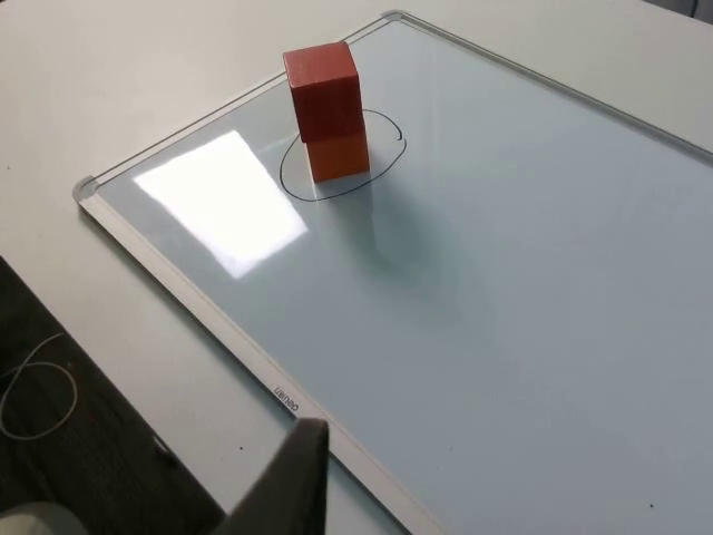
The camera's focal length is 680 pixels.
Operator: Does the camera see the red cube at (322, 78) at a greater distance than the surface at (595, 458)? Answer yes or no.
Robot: yes
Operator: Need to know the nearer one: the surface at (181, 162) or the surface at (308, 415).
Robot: the surface at (308, 415)
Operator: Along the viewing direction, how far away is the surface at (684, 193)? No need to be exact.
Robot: 531 mm
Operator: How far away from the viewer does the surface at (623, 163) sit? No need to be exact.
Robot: 558 mm
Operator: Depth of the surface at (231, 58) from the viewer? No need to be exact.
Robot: 710 mm
